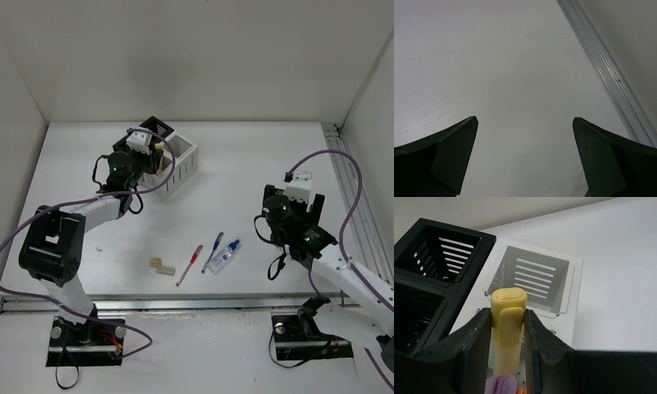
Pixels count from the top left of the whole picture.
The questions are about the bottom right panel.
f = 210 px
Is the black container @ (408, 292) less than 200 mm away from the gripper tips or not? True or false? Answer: true
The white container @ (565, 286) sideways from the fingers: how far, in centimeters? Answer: 5.8 cm to the right.
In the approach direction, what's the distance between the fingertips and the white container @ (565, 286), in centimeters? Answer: 6.1 cm more.
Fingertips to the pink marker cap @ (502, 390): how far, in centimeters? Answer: Estimated at 5.8 cm.
